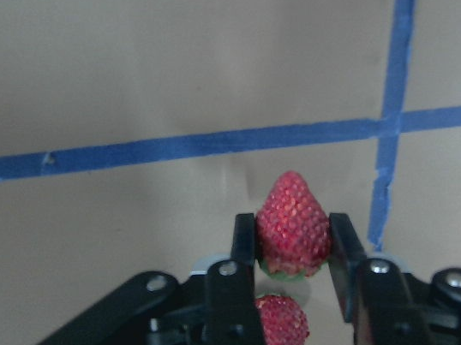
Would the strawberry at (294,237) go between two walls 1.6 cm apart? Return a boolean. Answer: False
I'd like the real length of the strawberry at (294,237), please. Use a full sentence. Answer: The longest measurement of the strawberry at (294,237) is around 4.0 cm.
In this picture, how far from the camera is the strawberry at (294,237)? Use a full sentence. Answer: From where the picture was taken, the strawberry at (294,237) is about 14.1 cm away.
